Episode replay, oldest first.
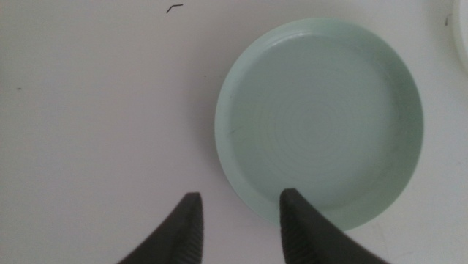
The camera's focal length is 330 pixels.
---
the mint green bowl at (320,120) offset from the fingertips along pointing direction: 7.4 inches.
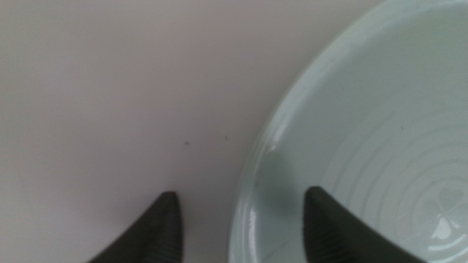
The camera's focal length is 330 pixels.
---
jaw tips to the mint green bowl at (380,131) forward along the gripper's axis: 0.7 inches.
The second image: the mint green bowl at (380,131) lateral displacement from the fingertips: 2.1 inches right.
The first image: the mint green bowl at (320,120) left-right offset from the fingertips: 3.0 inches right.
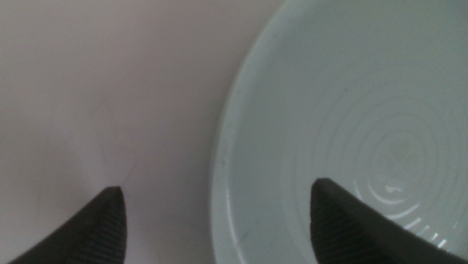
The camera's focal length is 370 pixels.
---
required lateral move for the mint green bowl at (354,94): Right.
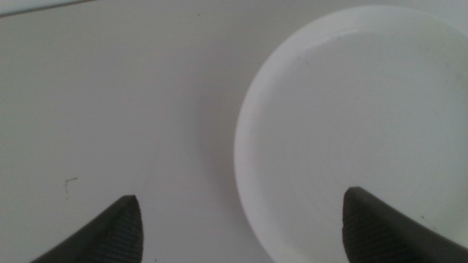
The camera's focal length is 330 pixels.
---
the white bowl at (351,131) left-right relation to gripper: Right.
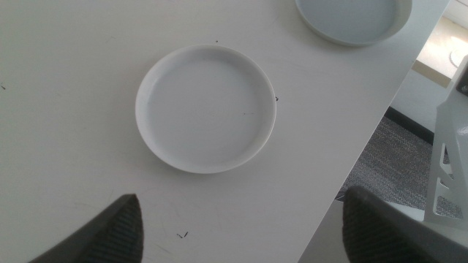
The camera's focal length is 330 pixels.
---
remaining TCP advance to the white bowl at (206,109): 12.3 inches.
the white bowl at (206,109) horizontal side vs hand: Left.
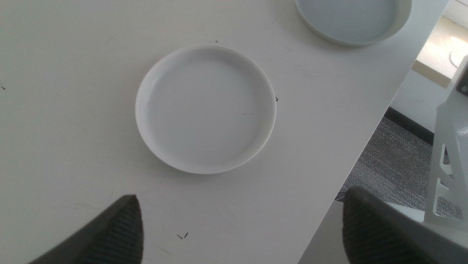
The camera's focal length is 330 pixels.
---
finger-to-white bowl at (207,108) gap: 12.5 inches.
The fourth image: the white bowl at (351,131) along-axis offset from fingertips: 4.4 inches.
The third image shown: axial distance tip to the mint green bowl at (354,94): 2.0 inches.
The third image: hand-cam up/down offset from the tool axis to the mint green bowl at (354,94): 1.0 inches up.
